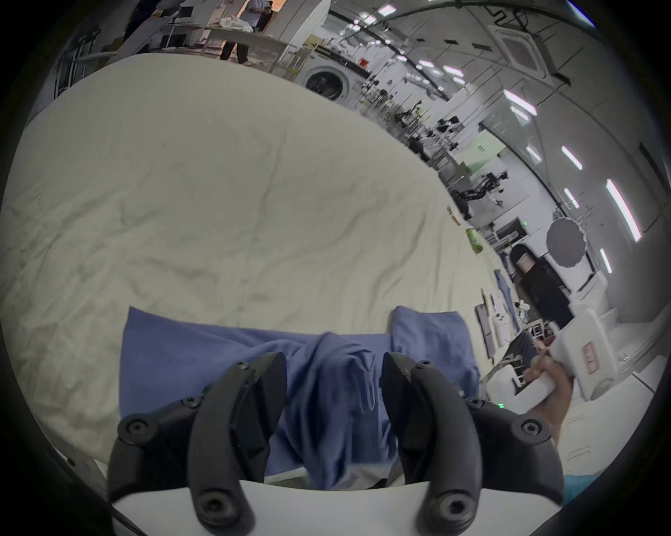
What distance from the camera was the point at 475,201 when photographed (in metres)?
3.820

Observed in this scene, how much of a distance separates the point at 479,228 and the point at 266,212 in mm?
5375

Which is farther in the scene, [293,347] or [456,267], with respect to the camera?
[456,267]

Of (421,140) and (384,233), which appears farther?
(421,140)

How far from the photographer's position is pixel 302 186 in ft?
0.922

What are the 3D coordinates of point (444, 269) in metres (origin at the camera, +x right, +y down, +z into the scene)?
(0.269, 0.004, 0.444)

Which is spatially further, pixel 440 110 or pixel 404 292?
pixel 440 110

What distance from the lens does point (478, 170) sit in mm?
3759

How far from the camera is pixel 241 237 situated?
0.629ft

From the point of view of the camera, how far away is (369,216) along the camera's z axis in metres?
0.348

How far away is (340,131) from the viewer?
501 mm

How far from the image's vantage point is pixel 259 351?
152 millimetres

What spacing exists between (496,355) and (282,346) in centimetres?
68.3

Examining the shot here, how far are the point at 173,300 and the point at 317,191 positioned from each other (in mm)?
247

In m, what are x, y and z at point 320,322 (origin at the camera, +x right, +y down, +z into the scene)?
(-0.016, 0.057, 0.202)

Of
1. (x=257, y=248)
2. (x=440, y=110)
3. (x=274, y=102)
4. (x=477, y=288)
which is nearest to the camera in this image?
(x=257, y=248)

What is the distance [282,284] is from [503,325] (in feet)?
2.513

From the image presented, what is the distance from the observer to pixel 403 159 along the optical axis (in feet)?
2.443

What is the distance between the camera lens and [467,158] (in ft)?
13.280

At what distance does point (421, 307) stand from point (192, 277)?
1.091 ft

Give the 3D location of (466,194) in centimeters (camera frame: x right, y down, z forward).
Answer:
(282.9, -160.0, 349.5)

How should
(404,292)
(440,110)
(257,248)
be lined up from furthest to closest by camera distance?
(440,110), (404,292), (257,248)

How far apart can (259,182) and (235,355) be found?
212 mm
